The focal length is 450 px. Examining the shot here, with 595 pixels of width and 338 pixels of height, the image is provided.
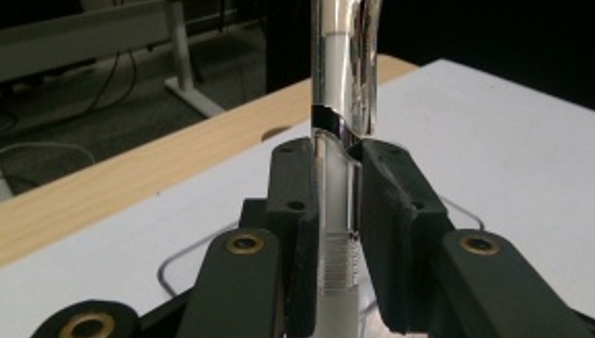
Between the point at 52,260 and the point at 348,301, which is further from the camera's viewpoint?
the point at 52,260

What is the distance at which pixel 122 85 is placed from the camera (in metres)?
1.86

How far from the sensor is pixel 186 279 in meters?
0.28

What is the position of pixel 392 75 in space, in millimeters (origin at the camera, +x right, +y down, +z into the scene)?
(118, -117, 556)

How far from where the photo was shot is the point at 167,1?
1.57 m

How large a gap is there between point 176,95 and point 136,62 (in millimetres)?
384

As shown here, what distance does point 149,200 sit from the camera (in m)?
0.34

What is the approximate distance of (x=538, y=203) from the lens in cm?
34.4

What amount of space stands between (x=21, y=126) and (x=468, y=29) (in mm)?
1508

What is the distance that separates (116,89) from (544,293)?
6.415 ft

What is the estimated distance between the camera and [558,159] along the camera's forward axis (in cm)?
38.8

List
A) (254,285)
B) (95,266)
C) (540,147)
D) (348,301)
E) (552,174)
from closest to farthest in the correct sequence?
(254,285) < (348,301) < (95,266) < (552,174) < (540,147)

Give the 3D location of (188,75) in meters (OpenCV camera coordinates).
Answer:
(-0.422, -0.363, 1.741)

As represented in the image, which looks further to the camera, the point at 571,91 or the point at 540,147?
the point at 571,91

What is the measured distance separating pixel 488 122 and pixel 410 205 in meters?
0.40

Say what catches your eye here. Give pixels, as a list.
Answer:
- pen [342, 81]

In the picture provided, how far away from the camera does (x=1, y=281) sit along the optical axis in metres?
0.28

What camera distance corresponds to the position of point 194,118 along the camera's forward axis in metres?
1.66
